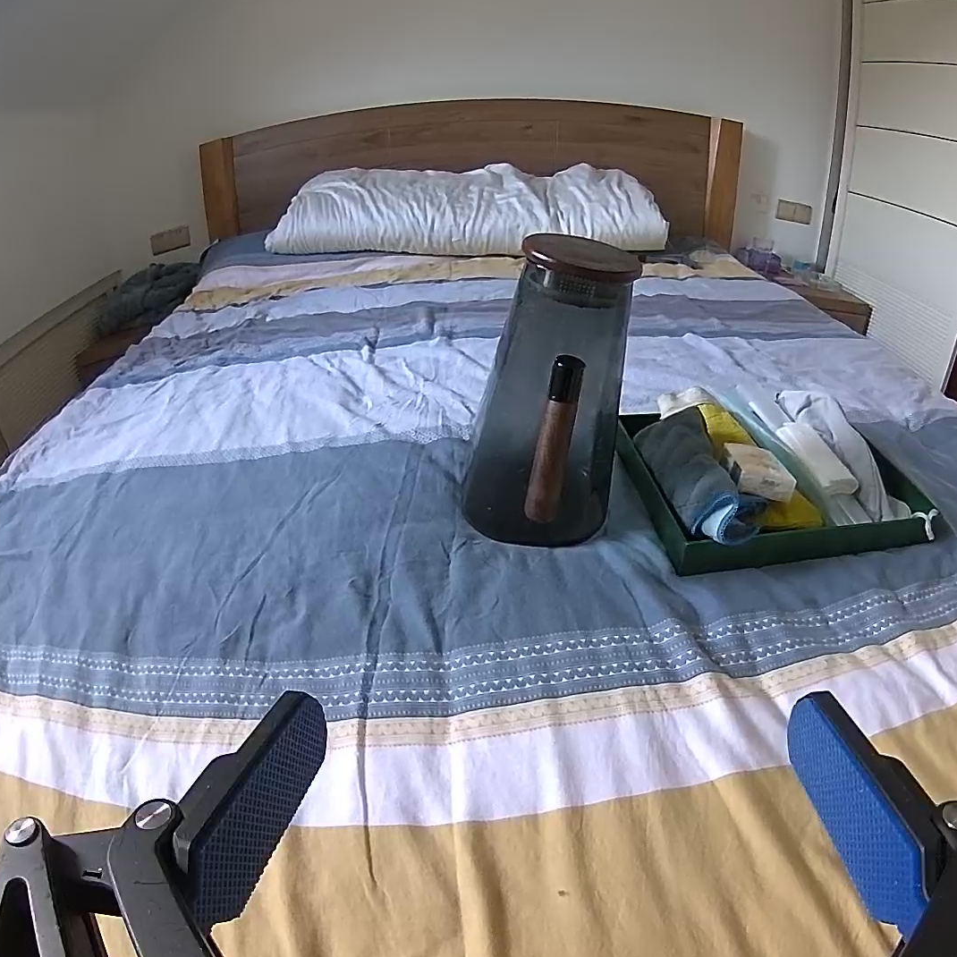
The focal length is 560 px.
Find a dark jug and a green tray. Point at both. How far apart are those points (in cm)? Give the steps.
Dark jug: at (540, 464), depth: about 36.7 cm
Green tray: at (690, 553), depth: about 41.8 cm
Offset in the image plane: about 12.9 cm
Depth offset = 41.8 - 36.7 = 5.1 cm
Distance = sqrt(offset in the image plane^2 + depth offset^2) = sqrt(12.9^2 + 5.1^2) = 13.9 cm
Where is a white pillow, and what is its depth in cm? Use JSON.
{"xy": [381, 209], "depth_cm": 118.0}
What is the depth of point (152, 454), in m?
0.545
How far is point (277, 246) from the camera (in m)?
1.186
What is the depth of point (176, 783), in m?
0.262
